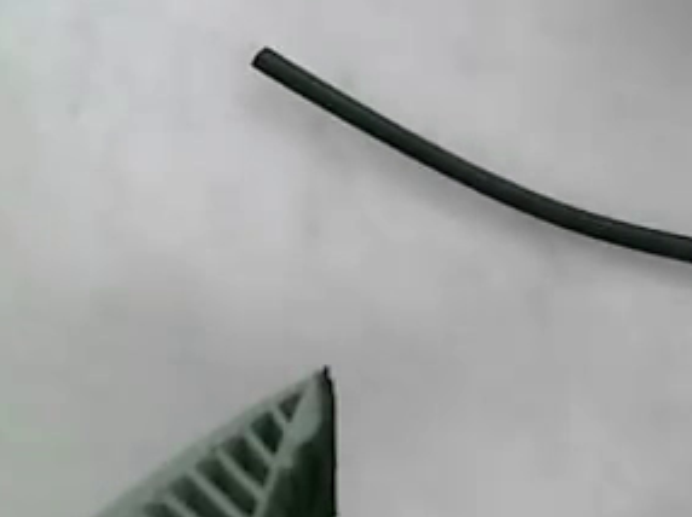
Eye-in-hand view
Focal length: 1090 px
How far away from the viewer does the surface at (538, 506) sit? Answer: 6.4in.
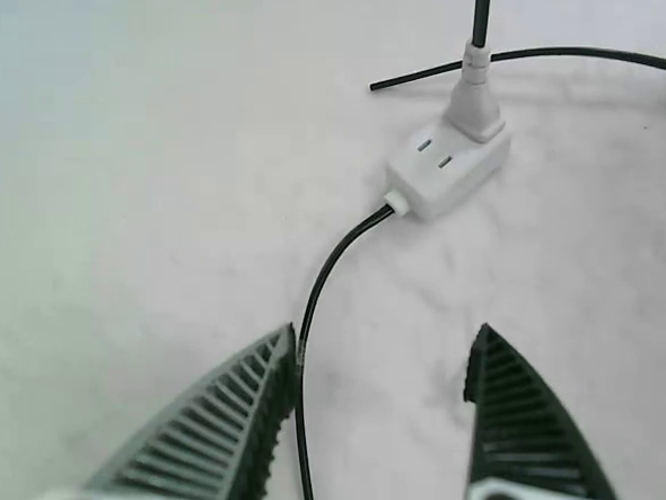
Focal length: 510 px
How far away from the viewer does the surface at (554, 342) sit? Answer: 7.2in.
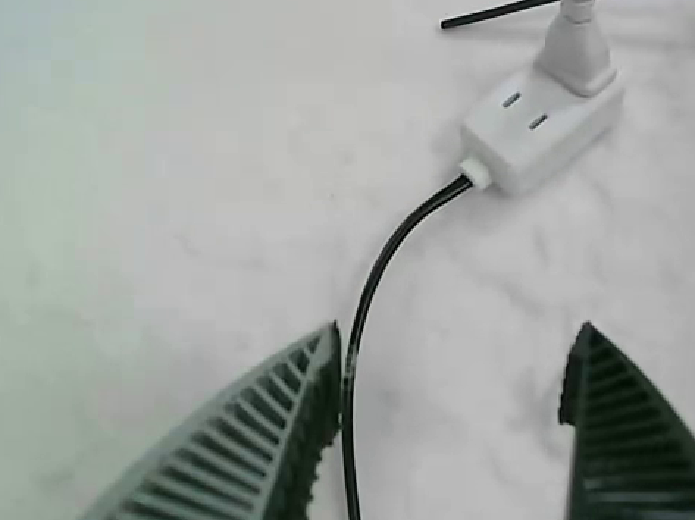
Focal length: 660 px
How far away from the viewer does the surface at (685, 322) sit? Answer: 7.1in.
